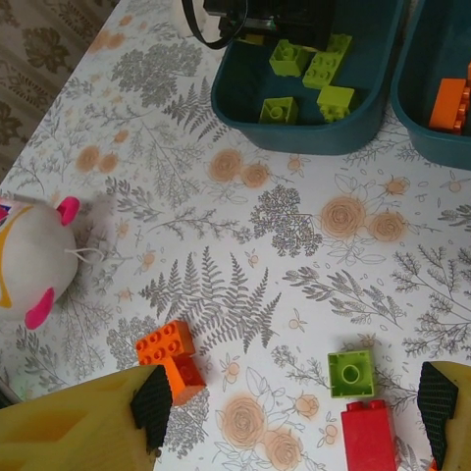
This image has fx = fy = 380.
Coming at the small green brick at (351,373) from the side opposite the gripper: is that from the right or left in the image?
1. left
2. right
2
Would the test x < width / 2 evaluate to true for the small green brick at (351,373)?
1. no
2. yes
1
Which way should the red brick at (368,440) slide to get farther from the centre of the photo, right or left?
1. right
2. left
1
